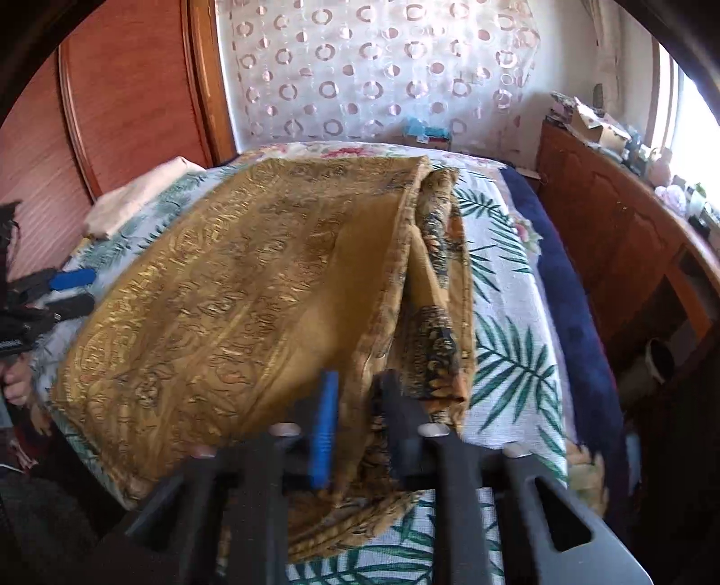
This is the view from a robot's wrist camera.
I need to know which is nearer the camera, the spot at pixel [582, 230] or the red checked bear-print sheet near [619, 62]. Not in this picture
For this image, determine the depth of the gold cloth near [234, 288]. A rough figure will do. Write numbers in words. One hundred sixty-six millimetres
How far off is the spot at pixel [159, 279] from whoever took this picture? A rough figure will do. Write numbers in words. One hundred seventy-four millimetres
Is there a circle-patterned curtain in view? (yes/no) Yes
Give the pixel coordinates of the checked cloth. Not in this picture
